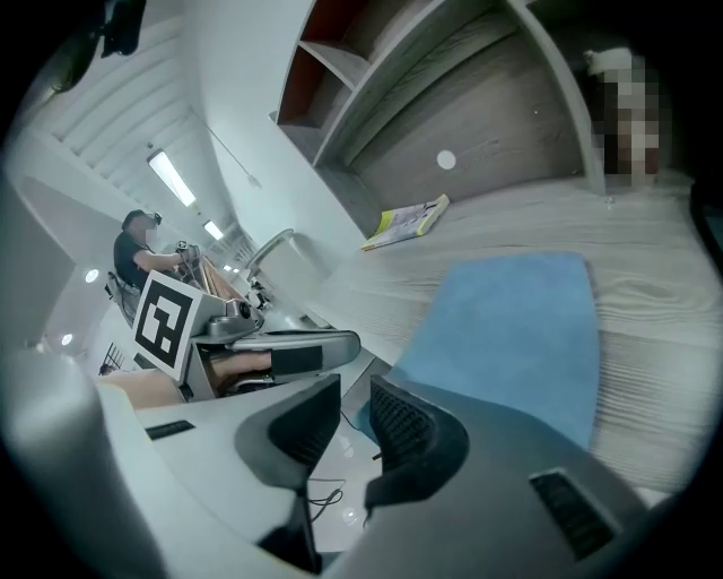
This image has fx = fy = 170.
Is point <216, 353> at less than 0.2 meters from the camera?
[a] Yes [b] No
[a]
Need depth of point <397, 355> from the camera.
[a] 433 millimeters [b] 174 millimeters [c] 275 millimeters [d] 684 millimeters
[b]
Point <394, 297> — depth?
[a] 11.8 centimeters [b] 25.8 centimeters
[b]
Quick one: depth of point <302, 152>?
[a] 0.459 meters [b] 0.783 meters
[a]
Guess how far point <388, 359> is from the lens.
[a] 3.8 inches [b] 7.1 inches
[b]
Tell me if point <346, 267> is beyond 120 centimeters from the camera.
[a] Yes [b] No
[b]
